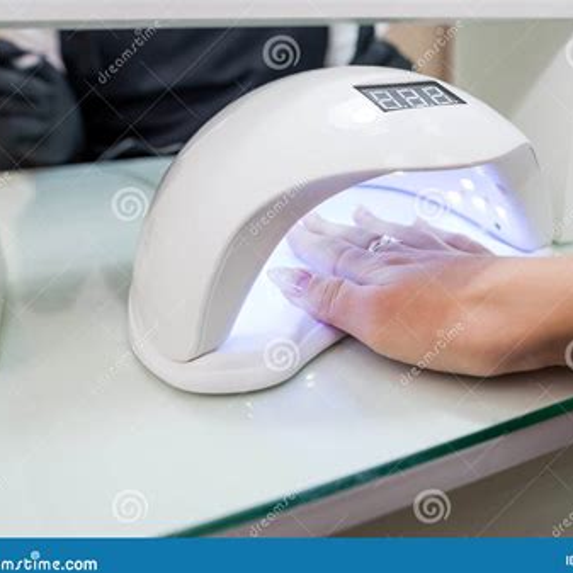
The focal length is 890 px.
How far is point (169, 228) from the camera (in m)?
0.430
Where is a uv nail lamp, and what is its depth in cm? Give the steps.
Location: (303, 175)
Endpoints: (130, 315), (493, 111)
Apparent span = sqrt((493 - 130)**2 + (315 - 111)**2) = 416 px
Physical span ~ 20.0 cm
Depth = focal length * physical span / apparent span = 890 * 20.0 / 416 = 42.8 cm
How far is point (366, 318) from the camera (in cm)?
44.8
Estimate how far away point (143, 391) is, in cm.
43.2
